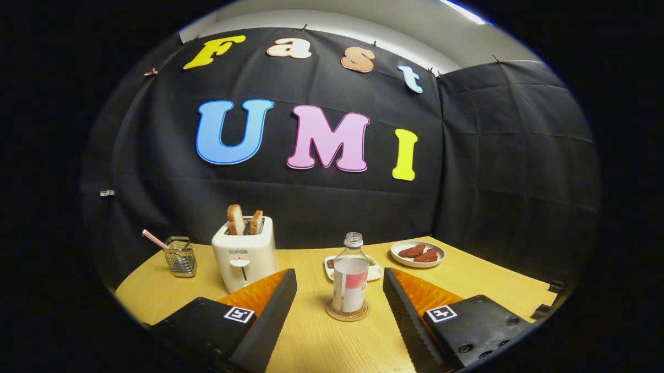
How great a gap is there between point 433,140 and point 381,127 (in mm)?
414

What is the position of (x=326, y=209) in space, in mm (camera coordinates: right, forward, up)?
(-23, 704, -103)

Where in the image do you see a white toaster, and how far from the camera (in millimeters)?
(245, 260), 262 millimeters

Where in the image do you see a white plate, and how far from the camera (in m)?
(417, 254), 0.521 m

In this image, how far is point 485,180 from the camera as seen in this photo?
75.6 centimetres

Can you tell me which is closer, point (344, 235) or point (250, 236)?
point (250, 236)

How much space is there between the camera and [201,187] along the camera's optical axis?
0.520 metres

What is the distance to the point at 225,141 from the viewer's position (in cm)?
54.6

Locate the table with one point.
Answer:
(317,350)

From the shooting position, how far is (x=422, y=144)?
0.912 metres

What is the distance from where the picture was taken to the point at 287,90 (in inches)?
24.23

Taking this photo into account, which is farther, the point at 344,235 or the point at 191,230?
the point at 344,235

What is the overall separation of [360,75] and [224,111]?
0.665 metres

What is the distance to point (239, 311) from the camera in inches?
2.40

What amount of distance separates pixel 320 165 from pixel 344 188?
147mm

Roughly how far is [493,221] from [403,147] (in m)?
0.711

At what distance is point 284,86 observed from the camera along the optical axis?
60.9 cm

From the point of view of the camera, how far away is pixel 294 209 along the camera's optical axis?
0.655 metres

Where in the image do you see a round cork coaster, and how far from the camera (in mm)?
(349,317), 244 mm

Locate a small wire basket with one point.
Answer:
(180, 257)

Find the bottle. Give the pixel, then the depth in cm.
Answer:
(349,275), 24.2 cm

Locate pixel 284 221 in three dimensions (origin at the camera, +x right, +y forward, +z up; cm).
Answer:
(-17.6, 64.3, -14.9)

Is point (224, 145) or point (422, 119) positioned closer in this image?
point (224, 145)
